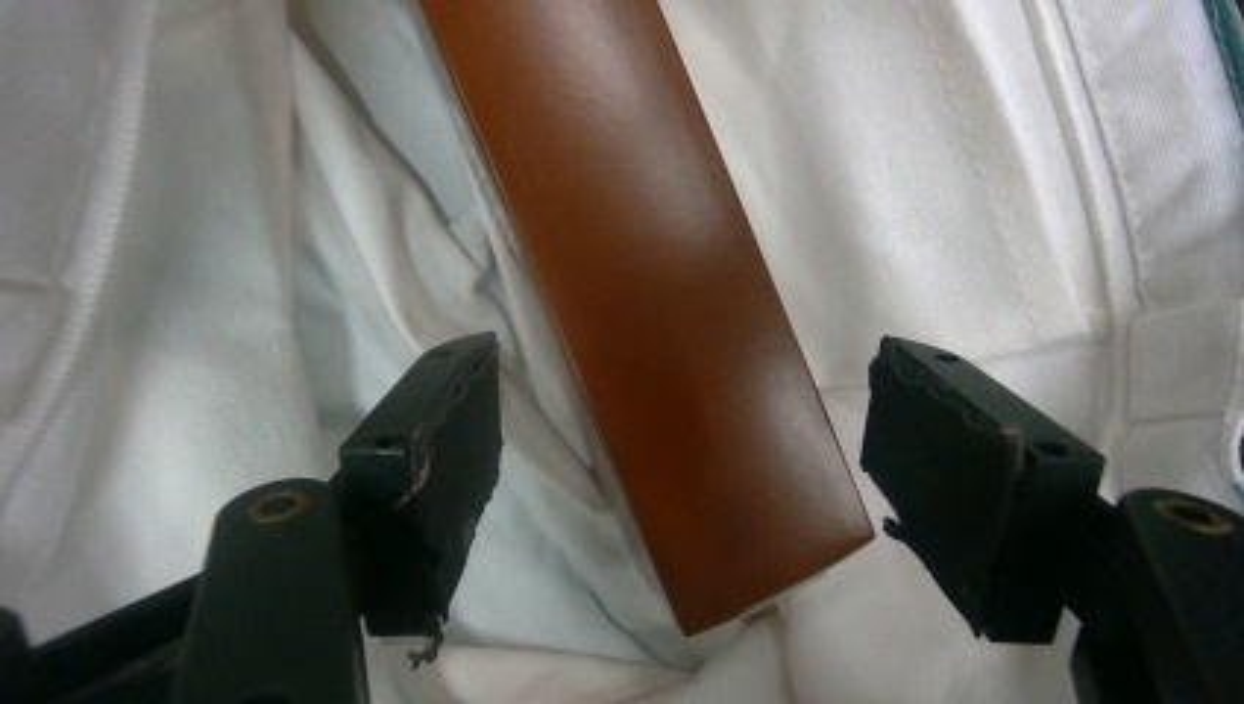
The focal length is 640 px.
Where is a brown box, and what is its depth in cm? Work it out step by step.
Pixel: (661, 294)
Endpoints: (555, 319), (753, 237)
Size in the image = sqrt((753 - 555)^2 + (319 - 237)^2) = 214 px
Real size ≈ 4.6 cm
Depth = focal length * real size / size in the image = 640 * 4.6 / 214 = 13.8 cm
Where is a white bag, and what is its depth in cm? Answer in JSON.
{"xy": [162, 294], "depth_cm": 13.3}
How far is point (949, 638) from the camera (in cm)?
18.6
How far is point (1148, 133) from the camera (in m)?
0.142
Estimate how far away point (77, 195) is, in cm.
9.6
